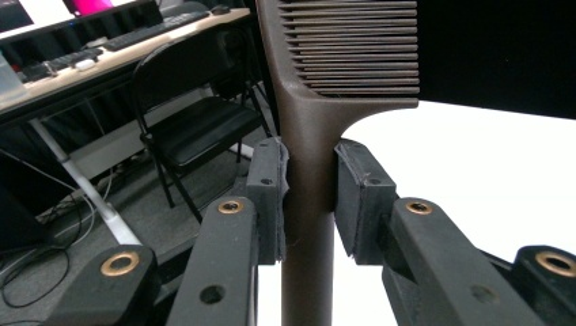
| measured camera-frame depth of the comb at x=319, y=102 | 9.7 centimetres |
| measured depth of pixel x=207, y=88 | 161.1 centimetres |
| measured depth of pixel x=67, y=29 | 128.8 centimetres |
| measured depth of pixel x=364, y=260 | 8.5 centimetres |
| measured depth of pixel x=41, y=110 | 74.4 centimetres |
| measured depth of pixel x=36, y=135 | 131.0 centimetres |
